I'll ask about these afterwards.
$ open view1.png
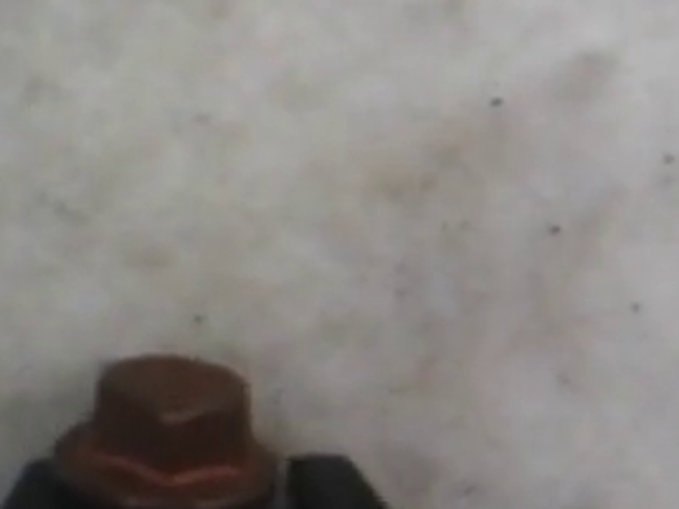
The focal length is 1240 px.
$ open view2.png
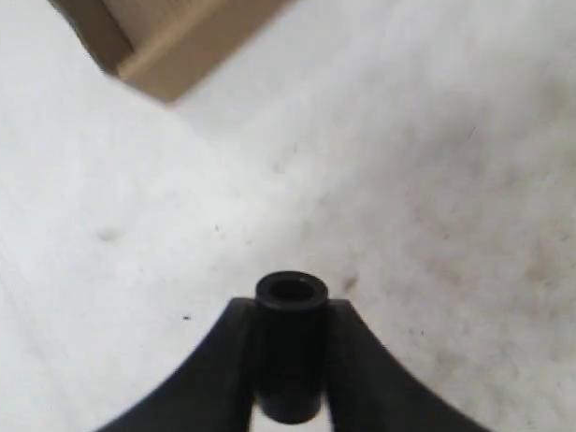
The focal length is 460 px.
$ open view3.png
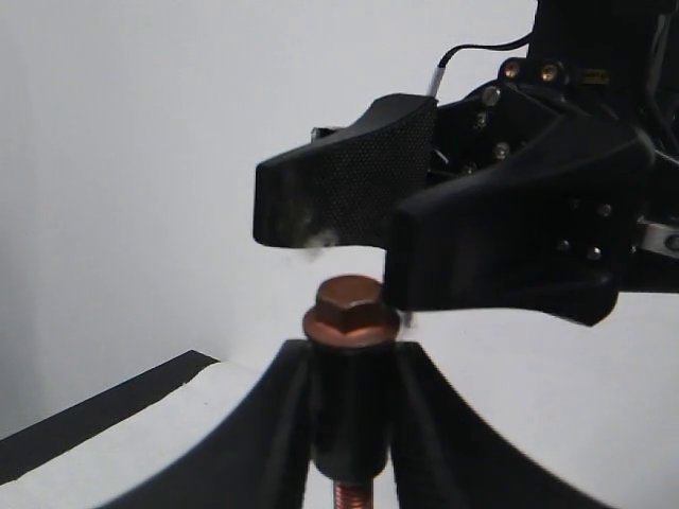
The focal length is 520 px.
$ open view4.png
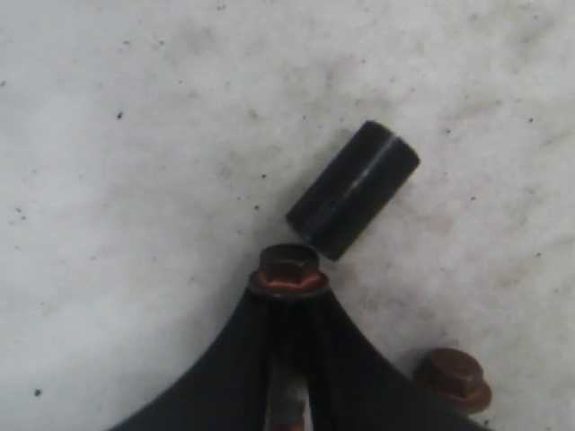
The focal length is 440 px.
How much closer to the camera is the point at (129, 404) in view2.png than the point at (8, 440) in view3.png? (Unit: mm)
366 millimeters
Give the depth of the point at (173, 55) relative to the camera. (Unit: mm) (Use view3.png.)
830 millimeters
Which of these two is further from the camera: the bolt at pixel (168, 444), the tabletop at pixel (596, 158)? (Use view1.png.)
The tabletop
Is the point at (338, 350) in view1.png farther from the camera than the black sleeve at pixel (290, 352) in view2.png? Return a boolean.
True
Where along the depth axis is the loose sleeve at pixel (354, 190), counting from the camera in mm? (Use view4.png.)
106 millimeters
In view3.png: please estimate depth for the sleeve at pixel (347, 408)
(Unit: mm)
104 millimeters
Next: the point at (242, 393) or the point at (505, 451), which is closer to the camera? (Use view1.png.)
The point at (242, 393)
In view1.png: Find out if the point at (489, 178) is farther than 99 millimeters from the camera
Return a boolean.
True
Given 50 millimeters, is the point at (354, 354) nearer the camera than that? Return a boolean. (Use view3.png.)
False
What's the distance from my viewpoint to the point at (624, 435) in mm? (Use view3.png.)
648 millimeters
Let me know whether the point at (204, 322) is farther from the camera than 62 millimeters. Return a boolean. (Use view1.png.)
True
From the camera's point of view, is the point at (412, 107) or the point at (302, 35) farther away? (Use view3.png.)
The point at (302, 35)
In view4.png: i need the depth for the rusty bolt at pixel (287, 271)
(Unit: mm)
105 millimeters
